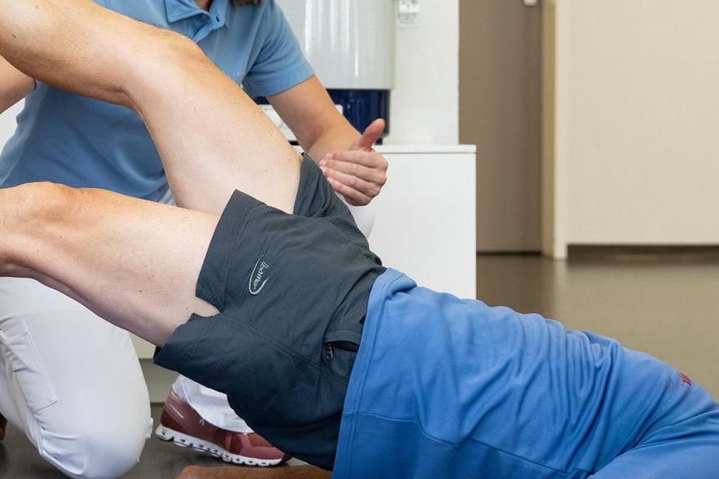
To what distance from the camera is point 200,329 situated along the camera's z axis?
1.64 metres

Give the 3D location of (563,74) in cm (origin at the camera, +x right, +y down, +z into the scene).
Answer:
(89, -73, 622)

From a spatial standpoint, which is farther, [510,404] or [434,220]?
[434,220]

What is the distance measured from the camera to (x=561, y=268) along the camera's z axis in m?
5.91

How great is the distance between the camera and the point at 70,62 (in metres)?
1.81

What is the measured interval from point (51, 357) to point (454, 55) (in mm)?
1702

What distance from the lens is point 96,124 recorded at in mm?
2325

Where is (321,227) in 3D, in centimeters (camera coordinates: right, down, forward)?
(-5, -2, 173)

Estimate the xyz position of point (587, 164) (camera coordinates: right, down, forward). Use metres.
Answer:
(1.00, -0.34, 6.32)

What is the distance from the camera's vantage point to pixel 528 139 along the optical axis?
6470 mm

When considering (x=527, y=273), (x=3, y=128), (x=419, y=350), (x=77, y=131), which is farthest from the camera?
(x=527, y=273)

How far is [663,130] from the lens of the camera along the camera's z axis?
6.38m

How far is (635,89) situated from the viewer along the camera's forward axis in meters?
6.34

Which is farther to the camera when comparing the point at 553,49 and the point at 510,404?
the point at 553,49

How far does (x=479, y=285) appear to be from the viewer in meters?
5.18

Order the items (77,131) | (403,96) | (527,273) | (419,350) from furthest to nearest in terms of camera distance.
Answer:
1. (527,273)
2. (403,96)
3. (77,131)
4. (419,350)

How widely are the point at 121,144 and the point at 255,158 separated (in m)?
0.59

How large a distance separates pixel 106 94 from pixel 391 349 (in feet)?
1.78

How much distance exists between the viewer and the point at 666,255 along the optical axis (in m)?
6.48

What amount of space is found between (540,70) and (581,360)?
480cm

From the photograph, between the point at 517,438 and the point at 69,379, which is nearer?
the point at 517,438

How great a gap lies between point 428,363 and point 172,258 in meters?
0.33

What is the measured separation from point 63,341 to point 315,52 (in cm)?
118
